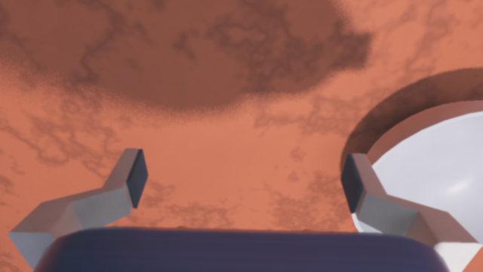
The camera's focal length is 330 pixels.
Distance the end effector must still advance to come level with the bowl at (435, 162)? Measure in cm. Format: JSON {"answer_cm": 10.2}
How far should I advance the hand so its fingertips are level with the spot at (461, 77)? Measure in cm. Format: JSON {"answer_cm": 10.6}
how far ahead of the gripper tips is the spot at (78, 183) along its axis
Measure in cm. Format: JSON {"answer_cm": 10.5}
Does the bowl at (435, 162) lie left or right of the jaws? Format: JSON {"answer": "right"}
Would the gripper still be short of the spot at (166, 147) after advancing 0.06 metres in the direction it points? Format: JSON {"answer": true}
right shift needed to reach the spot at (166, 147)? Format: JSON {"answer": false}
